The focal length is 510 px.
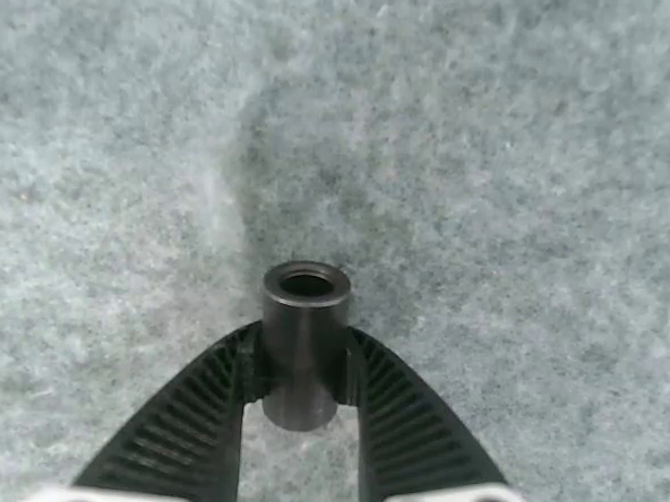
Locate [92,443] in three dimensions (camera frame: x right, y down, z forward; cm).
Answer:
(-6.7, 5.3, 14.0)

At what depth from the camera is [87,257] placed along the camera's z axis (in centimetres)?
12.7

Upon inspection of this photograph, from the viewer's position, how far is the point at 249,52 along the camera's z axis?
0.376ft

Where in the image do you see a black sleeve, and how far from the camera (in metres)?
(305, 326), 0.105 metres

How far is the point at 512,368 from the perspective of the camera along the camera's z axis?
0.13 m

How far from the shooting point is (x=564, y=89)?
11.7cm

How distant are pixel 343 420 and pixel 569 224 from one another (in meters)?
0.08

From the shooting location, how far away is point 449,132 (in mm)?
119

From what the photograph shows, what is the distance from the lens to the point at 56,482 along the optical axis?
5.62 inches

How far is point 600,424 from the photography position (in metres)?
0.14

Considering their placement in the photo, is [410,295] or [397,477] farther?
[410,295]

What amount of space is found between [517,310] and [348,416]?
0.05 metres

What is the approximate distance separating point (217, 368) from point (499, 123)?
3.29 inches

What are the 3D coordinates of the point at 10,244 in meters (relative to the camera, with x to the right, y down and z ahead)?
(-0.081, -0.002, 0.126)

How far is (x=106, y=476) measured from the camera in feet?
0.26

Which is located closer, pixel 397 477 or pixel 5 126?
pixel 397 477

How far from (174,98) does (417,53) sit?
56mm
